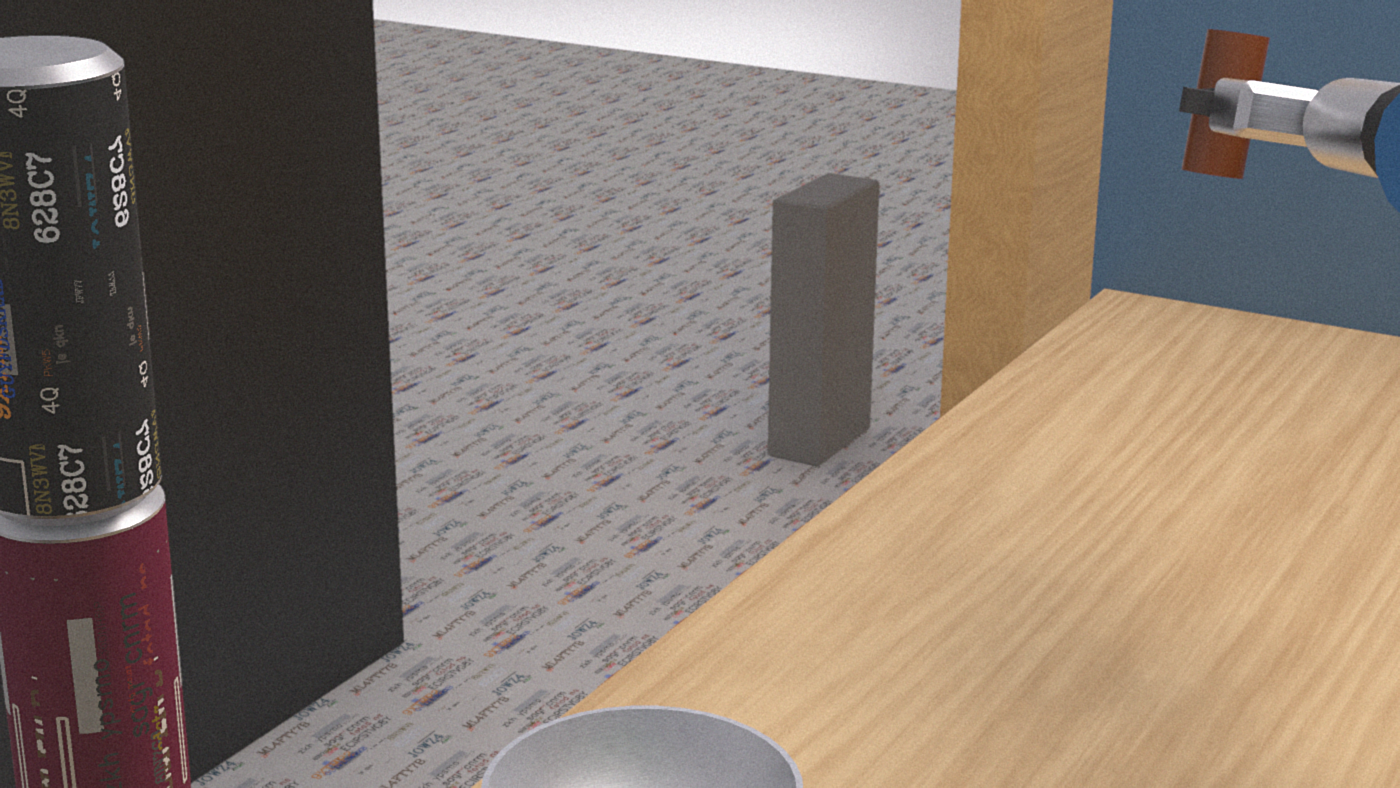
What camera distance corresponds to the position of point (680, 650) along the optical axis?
1130 millimetres

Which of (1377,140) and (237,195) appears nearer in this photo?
(1377,140)

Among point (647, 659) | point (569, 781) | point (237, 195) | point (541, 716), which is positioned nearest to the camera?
point (569, 781)

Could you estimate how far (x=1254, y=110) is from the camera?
3.156 feet

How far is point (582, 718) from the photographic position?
96.9 centimetres

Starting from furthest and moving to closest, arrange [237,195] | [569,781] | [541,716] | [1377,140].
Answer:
[541,716]
[237,195]
[569,781]
[1377,140]

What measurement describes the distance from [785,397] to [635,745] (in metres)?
2.198

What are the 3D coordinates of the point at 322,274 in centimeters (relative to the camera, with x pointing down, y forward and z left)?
(-13.5, 234.6, 42.5)

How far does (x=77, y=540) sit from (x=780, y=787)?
1.364ft

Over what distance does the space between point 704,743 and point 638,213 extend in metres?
3.565

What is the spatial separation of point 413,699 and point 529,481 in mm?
670

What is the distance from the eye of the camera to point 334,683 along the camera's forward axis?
2.508 m

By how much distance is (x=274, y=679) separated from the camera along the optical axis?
240.4 cm

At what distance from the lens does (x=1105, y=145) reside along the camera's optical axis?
169.6cm

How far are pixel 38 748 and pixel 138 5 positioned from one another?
151.3cm

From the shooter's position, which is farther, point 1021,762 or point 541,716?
point 541,716

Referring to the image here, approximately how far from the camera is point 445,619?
269.1 cm

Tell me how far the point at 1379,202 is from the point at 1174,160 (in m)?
0.163

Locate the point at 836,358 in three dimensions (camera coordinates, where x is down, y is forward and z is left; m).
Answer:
(-0.054, 3.153, -0.207)

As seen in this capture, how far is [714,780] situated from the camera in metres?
0.965

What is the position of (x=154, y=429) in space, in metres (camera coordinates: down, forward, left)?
(0.011, 0.618, 0.162)

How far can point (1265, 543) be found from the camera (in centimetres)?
126.4

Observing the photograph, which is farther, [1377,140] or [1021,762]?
[1021,762]
